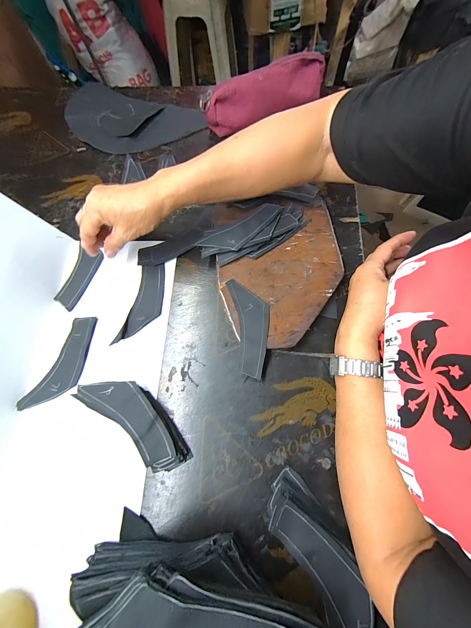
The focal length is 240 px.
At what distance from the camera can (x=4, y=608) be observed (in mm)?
225

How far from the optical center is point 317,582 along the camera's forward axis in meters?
0.23

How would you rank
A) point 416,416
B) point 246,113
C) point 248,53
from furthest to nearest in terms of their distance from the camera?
point 248,53
point 246,113
point 416,416

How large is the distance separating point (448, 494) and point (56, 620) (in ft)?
1.27

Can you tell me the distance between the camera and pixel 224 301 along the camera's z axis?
0.33 meters

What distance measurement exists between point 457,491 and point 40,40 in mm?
2180

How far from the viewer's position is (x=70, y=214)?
42.1 cm

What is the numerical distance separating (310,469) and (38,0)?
2.17m

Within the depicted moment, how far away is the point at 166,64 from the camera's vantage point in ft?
4.92

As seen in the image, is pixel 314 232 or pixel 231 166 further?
pixel 314 232

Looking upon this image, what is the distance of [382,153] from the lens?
8.79 inches

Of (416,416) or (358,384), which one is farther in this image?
(358,384)

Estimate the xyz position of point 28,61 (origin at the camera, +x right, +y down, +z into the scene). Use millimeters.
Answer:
(-1021, -1248, 1208)

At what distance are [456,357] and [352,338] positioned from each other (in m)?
0.11

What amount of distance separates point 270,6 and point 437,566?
1622mm

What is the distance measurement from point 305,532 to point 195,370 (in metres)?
0.20

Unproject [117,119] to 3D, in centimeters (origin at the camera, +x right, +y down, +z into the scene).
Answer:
(-23.5, -38.7, 48.7)

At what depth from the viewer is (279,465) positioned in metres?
0.28

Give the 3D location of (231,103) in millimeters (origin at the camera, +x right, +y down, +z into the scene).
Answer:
(-6, -358, 416)

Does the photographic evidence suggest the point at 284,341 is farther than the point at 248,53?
No

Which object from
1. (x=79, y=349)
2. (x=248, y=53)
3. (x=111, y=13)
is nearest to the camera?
(x=79, y=349)

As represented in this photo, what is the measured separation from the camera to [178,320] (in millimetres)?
348

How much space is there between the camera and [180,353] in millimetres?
332
